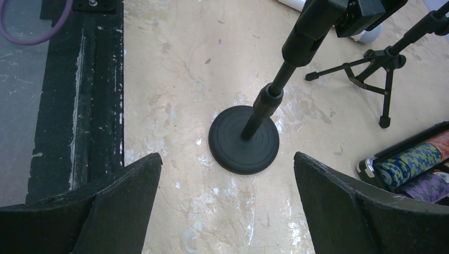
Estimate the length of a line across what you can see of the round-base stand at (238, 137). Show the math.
True size: about 10.8 cm
Edges: (212, 122), (274, 159)
Size in the image = sqrt((274 - 212)^2 + (159 - 122)^2) = 72 px
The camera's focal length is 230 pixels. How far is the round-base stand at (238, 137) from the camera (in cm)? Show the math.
Distance from the camera = focal length * true size / size in the image = 230 * 10.8 / 72 = 34.5 cm
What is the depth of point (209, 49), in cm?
41.5
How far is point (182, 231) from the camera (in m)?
0.30
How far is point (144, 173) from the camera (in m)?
0.12
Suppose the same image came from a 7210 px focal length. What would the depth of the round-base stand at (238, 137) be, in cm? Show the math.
Distance from the camera = focal length * true size / size in the image = 7210 * 10.8 / 72 = 1081.5 cm
